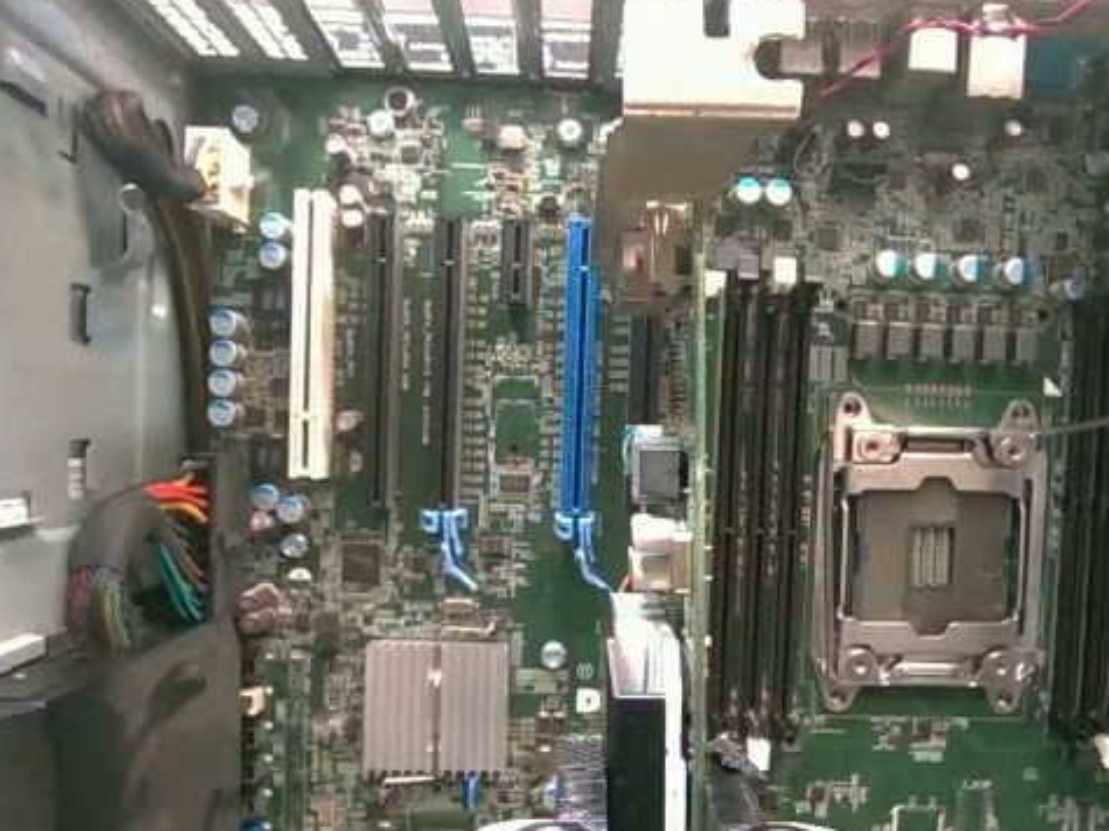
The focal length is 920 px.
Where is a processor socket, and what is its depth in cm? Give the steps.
Location: (928, 547)
Endpoints: (923, 688), (932, 429)
Apparent size = √((932 − 923)² + (688 − 429)²) = 259 px
Real size ≈ 8.4 cm
Distance from the camera = focal length × real size / apparent size = 920 × 8.4 / 259 = 29.8 cm
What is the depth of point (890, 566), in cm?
29.6
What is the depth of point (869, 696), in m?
0.300
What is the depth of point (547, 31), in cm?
24.9
